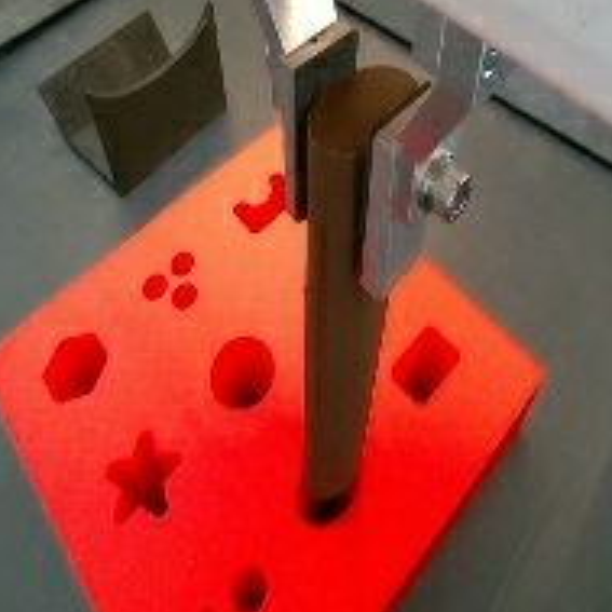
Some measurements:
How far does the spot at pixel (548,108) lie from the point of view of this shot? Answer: I'd say 17.3 inches.
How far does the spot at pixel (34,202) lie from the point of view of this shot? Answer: I'd say 16.8 inches.
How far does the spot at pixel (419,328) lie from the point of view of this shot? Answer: I'd say 11.4 inches.
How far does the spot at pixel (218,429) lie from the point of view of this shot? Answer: I'd say 10.5 inches.
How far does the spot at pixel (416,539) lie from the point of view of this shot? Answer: I'd say 9.3 inches.
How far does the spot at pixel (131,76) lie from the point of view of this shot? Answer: I'd say 19.0 inches.
